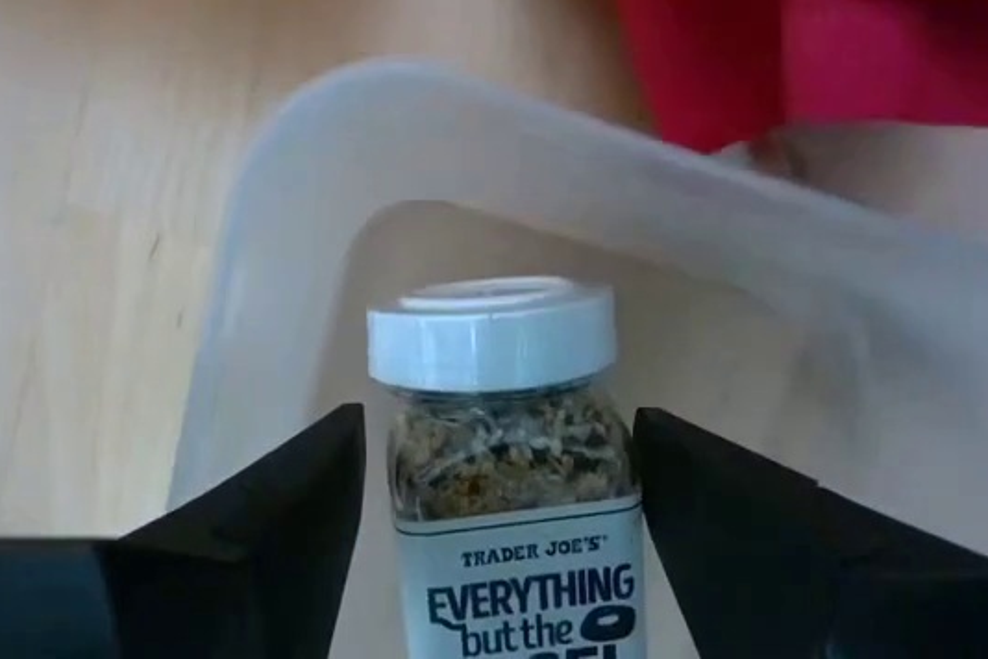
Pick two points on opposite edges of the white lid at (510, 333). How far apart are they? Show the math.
True size: about 3.9 cm
Endpoints: (369, 342), (614, 327)
Size in pixels = sqrt((614 - 369)^2 + (342 - 327)^2) = 245 px
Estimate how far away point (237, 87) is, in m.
0.122
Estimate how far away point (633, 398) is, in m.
0.137
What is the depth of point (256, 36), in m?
0.121
